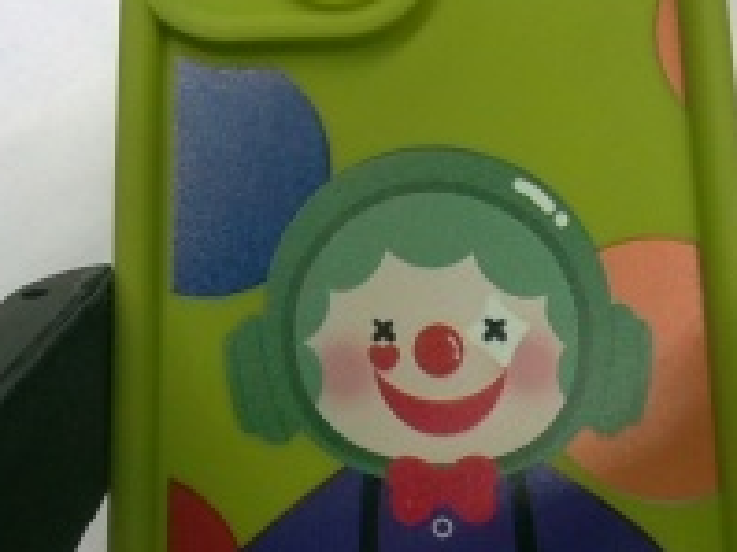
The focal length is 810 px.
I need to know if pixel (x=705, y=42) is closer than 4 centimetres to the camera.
no
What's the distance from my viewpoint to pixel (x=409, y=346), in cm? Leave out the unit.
8.6
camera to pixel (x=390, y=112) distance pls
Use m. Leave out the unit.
0.089
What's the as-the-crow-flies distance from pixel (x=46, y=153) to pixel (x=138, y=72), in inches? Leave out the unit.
5.6
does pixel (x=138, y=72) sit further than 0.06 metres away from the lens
yes
